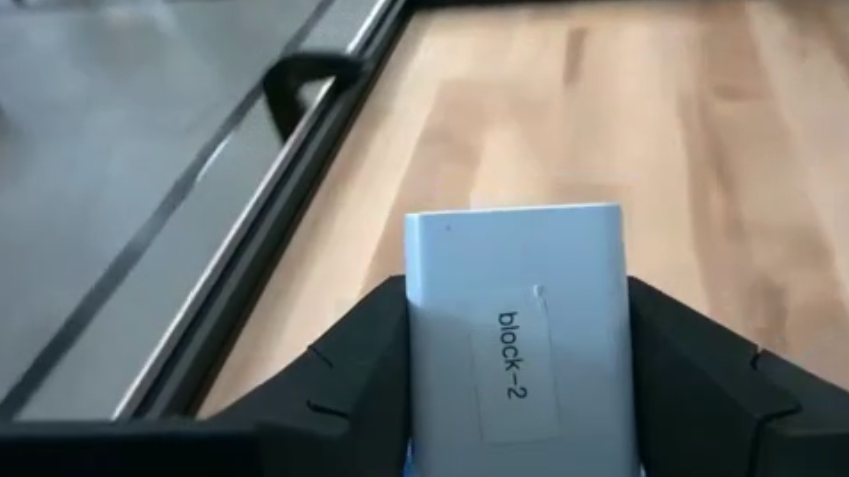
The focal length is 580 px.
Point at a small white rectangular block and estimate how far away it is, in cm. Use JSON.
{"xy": [524, 444], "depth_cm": 8.3}
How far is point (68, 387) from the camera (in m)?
1.382
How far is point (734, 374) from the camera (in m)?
0.068
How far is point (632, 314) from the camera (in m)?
0.093
